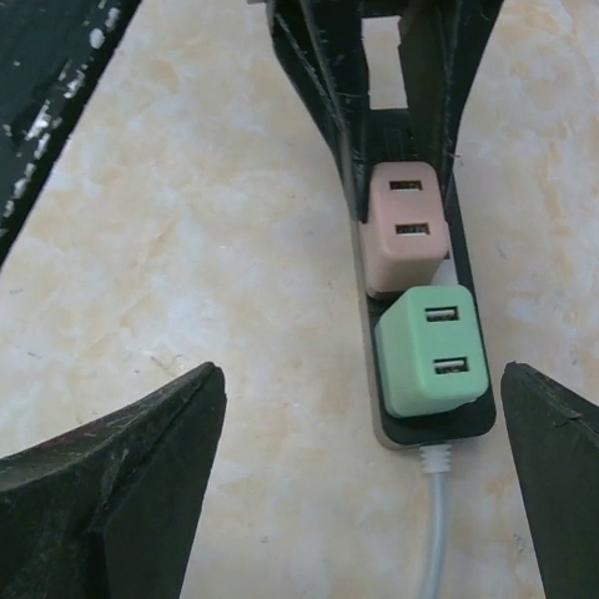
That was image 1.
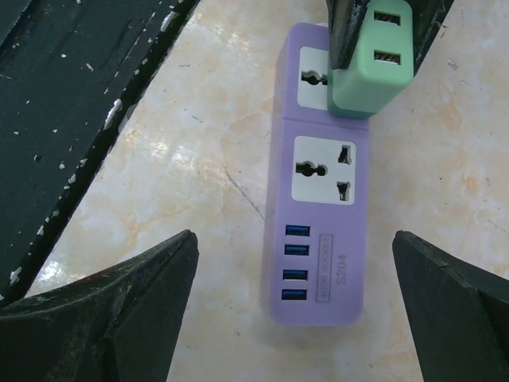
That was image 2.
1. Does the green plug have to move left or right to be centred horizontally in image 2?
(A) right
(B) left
B
